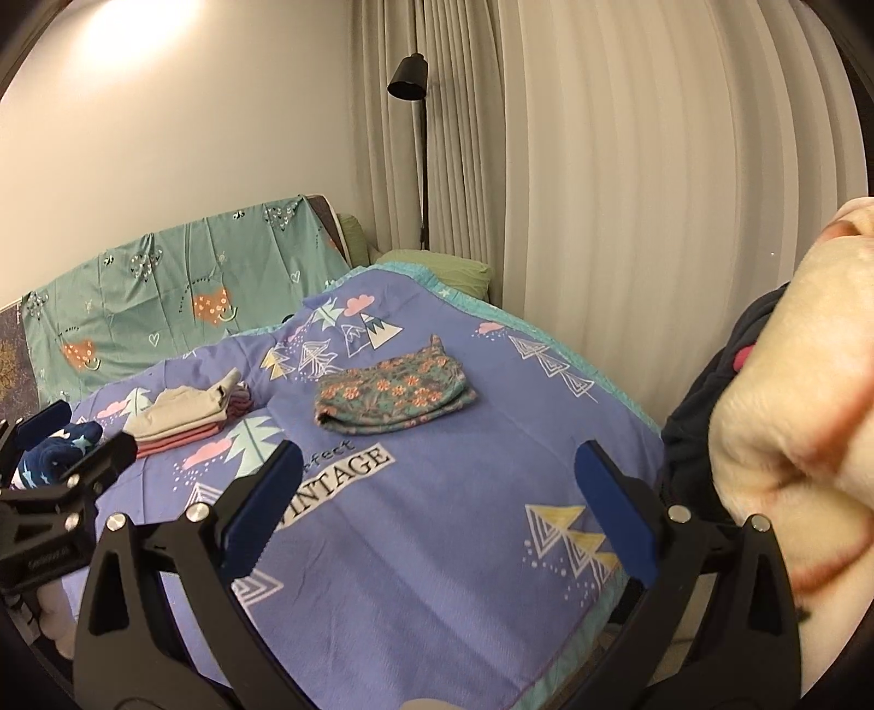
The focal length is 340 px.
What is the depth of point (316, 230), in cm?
119.1
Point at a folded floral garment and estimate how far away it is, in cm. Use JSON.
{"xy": [395, 396], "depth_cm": 43.7}
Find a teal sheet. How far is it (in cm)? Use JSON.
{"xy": [164, 295], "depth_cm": 87.4}
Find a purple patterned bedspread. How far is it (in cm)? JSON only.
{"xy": [437, 519], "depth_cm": 30.0}
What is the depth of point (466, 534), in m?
0.288
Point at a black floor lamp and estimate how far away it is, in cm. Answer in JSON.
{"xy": [410, 77], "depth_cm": 77.6}
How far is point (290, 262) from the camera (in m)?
1.142
